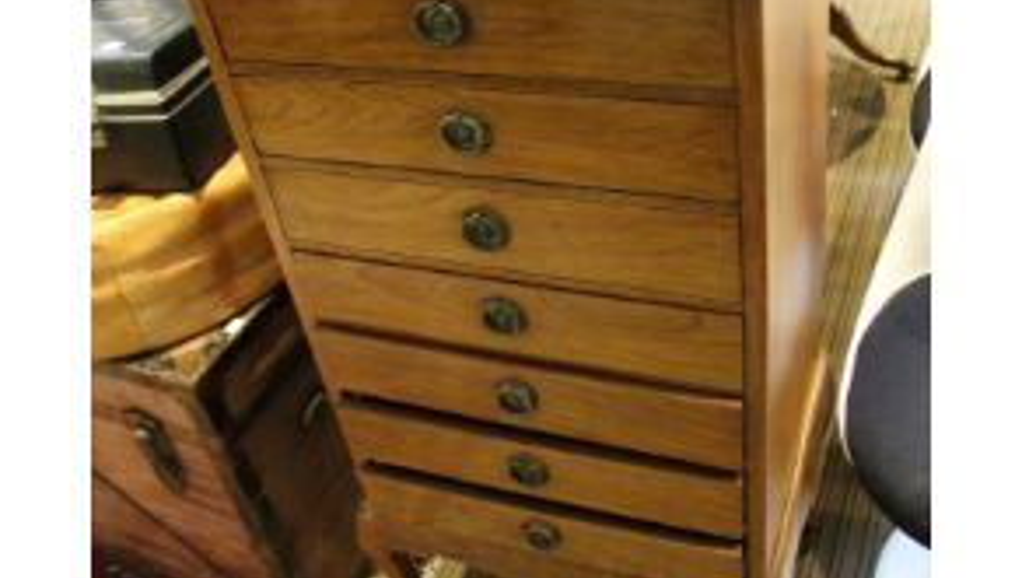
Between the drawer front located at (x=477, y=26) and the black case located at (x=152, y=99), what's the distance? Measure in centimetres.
53cm

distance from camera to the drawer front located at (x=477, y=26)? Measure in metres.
1.05m

